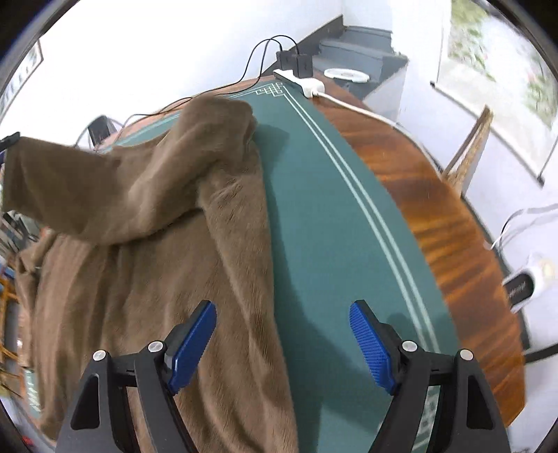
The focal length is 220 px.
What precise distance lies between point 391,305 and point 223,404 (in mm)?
157

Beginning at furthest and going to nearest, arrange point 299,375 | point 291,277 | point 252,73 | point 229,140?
point 252,73 > point 229,140 > point 291,277 > point 299,375

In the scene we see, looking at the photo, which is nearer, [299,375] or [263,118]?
[299,375]

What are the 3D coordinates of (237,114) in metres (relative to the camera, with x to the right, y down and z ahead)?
(-0.059, -0.172, 0.240)

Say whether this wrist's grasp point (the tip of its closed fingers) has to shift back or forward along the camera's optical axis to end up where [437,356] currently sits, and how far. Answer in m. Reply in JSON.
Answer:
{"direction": "back", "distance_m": 0.068}

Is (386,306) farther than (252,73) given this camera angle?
No

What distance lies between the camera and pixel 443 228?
196 millimetres

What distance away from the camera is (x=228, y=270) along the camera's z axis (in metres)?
0.173

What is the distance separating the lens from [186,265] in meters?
0.185

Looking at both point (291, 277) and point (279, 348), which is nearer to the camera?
point (279, 348)

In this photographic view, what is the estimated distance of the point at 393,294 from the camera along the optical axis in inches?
6.54

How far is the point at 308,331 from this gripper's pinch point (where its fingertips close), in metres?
0.049

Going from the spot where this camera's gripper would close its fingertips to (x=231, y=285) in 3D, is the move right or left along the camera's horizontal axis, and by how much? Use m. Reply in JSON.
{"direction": "left", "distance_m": 0.043}

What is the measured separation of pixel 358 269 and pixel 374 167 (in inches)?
6.12

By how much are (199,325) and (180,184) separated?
0.179m

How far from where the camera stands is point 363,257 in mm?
188

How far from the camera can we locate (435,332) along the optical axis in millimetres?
141

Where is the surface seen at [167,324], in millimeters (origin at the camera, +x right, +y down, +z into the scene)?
(-98, 68, 156)

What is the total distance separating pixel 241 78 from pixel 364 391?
6.958ft

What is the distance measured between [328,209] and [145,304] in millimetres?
209

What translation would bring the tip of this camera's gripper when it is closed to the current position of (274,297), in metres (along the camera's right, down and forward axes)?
(-0.007, 0.008, 0.049)

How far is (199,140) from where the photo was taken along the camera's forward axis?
0.214 m

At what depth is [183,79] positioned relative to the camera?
129.4cm

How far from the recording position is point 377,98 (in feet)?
3.414

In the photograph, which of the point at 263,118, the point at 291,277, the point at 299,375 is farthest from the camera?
the point at 263,118

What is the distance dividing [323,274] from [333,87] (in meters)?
0.514

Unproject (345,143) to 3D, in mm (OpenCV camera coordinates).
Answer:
(94, -152, 285)
